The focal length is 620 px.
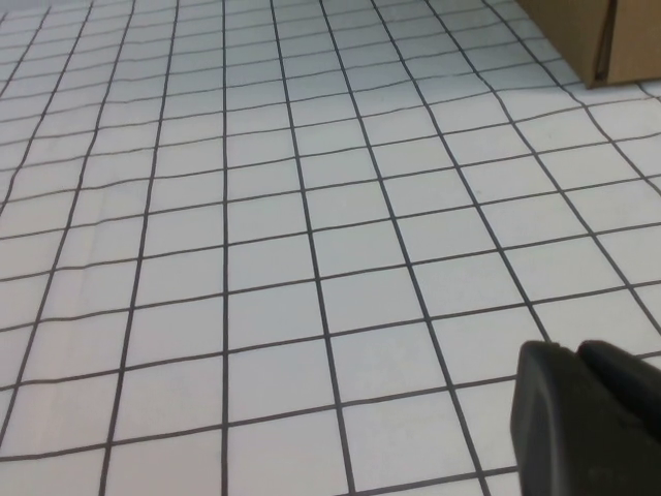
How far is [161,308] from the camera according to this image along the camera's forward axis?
0.320 metres

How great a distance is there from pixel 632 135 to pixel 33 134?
42.0 cm

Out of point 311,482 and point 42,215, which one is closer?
point 311,482

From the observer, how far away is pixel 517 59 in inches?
19.20

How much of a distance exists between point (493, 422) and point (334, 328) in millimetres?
84

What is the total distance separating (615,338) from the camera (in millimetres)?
276

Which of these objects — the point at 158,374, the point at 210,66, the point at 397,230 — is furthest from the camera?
the point at 210,66

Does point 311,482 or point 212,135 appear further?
point 212,135

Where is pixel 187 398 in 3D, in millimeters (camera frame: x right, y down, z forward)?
(-60, 62, 276)

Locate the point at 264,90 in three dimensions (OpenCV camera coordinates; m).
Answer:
(-0.047, -0.131, 0.494)

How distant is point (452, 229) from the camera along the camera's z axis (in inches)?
13.52

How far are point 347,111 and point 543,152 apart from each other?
0.142m

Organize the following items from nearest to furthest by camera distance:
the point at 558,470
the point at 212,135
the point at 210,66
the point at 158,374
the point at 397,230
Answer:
the point at 558,470
the point at 158,374
the point at 397,230
the point at 212,135
the point at 210,66

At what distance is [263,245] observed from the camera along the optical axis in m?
0.350

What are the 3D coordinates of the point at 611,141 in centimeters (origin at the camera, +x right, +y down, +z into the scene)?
(17.8, -7.2, 39.1)

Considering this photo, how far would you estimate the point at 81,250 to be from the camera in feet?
1.191

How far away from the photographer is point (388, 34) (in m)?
0.549

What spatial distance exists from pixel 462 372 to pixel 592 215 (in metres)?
0.132

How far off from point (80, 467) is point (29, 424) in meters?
0.037

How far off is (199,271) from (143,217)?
68 mm

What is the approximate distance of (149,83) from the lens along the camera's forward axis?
52.4 cm

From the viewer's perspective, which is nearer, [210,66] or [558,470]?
[558,470]

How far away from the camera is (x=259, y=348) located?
293 mm
